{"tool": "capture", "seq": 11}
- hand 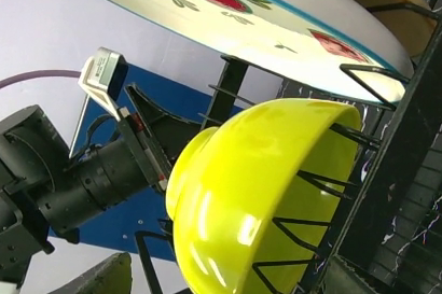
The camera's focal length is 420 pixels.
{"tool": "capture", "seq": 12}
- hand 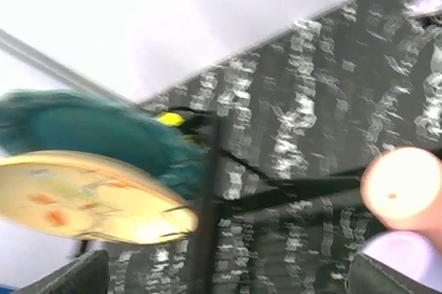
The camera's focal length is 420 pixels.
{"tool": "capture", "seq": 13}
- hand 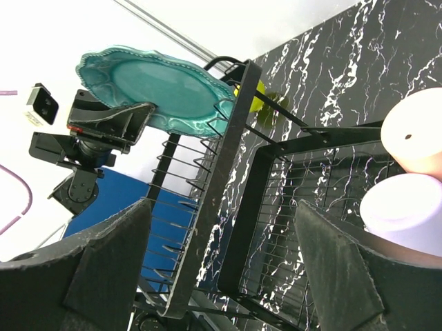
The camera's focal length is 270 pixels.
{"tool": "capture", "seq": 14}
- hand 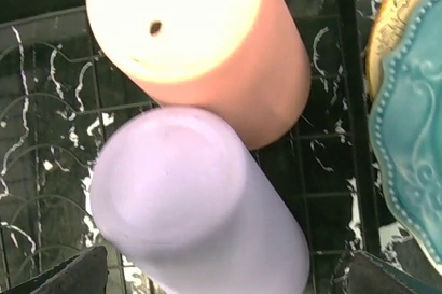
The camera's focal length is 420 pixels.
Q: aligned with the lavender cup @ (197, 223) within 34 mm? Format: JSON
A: {"estimate": true}
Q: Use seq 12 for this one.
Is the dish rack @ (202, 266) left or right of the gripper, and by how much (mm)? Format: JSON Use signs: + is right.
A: {"right_mm": -17}
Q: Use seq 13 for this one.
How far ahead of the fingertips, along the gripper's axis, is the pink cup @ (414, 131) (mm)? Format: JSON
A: {"estimate_mm": 73}
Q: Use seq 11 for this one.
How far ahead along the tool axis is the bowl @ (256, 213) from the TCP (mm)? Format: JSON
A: {"estimate_mm": 15}
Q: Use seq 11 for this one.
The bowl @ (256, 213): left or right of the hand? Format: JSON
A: {"estimate": "right"}
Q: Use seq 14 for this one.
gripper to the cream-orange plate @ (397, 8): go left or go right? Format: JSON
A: {"estimate": "right"}
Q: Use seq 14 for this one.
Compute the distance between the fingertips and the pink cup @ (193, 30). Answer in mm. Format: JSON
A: {"estimate_mm": 77}
